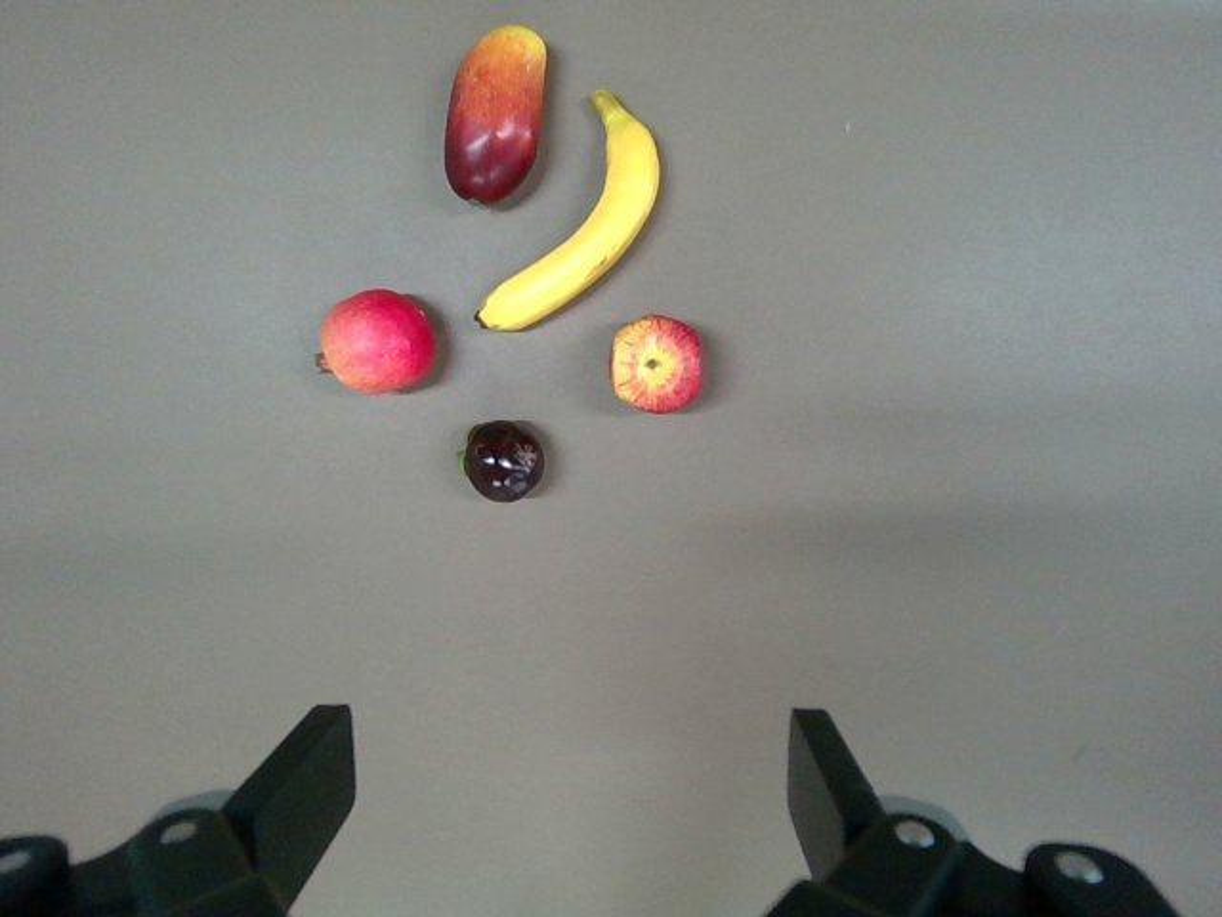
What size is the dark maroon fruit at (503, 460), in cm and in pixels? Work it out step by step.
Physical size ≈ 6.2 cm
Edge pixels: (472, 429), (531, 488)
Size in pixels = √((531 - 472)² + (488 - 429)²) = 83 px
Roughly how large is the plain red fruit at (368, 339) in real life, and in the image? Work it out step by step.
Physical size ≈ 8.0 cm
Edge pixels: (321, 330), (435, 353)
Size in pixels = √((435 - 321)² + (353 - 330)²) = 116 px
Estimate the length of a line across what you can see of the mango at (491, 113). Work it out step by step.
Physical size ≈ 6.2 cm
Edge pixels: (450, 108), (541, 119)
Size in pixels = √((541 - 450)² + (119 - 108)²) = 92 px
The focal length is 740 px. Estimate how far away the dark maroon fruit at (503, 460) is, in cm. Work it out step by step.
Depth = focal length × physical size / size in pixels = 740 × 6.2 / 83 = 55.3 cm
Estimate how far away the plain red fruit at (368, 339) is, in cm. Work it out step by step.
Depth = focal length × physical size / size in pixels = 740 × 8.0 / 116 = 51.0 cm
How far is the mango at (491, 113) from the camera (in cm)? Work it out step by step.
Depth = focal length × physical size / size in pixels = 740 × 6.2 / 92 = 49.9 cm
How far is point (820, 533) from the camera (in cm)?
58.2
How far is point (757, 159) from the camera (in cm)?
54.5
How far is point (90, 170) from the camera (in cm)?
57.3
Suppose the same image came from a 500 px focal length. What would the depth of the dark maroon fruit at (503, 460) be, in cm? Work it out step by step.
Depth = focal length × physical size / size in pixels = 500 × 6.2 / 83 = 37.3 cm
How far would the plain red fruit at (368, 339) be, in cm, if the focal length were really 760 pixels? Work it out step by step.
Depth = focal length × physical size / size in pixels = 760 × 8.0 / 116 = 52.4 cm
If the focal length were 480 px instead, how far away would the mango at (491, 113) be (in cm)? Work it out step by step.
Depth = focal length × physical size / size in pixels = 480 × 6.2 / 92 = 32.3 cm
